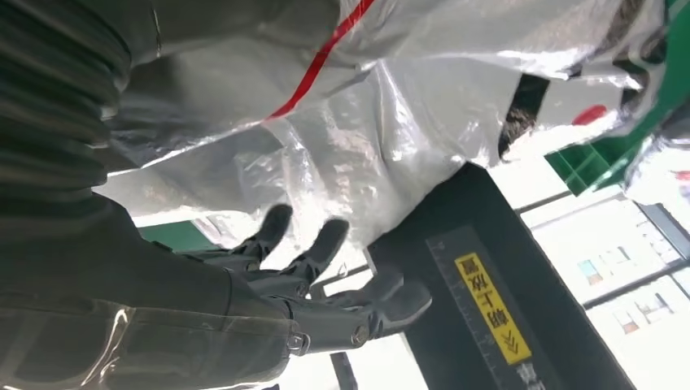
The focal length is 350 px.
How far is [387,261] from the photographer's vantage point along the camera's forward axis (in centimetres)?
31.1
